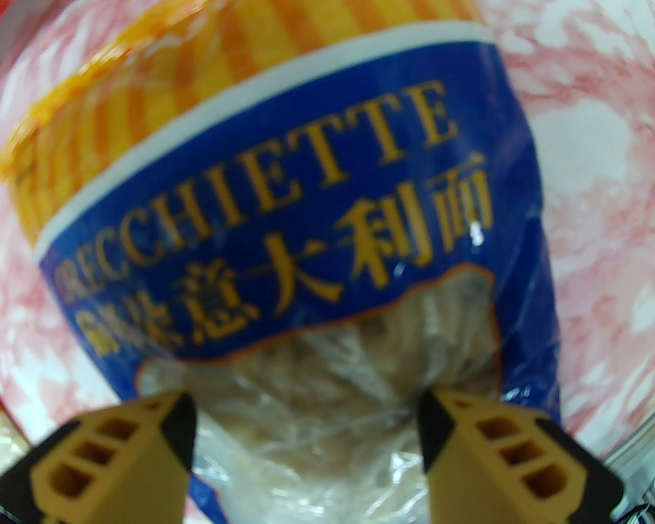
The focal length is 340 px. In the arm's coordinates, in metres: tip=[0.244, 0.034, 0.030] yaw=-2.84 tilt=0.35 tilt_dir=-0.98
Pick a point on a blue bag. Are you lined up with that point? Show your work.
Blue bag: pixel (306, 231)
Going straight down, the gripper lands at: (314, 417)
Offset right in the picture ≈ -0.001 m
Offset up in the picture ≈ 0.054 m
Picture right, in the arm's axes = (cos(yaw), sin(yaw)) = (cos(-2.84), sin(-2.84)) = (-0.955, -0.297)
Picture up, in the arm's axes = (-sin(yaw), cos(yaw)) = (0.297, -0.955)
Move = offset right × picture right + offset up × picture up = -0.001 × (-0.955, -0.297) + 0.054 × (0.297, -0.955) = (0.017, -0.051) m
Goal = tip + move = (0.244, 0.034) + (0.017, -0.051) = (0.261, -0.017) m
Length of the move = √(0.017² + (-0.051)²) = 0.054 m
Lined up (within 0.02 m)? 0.054 ≥ 0.02, so no
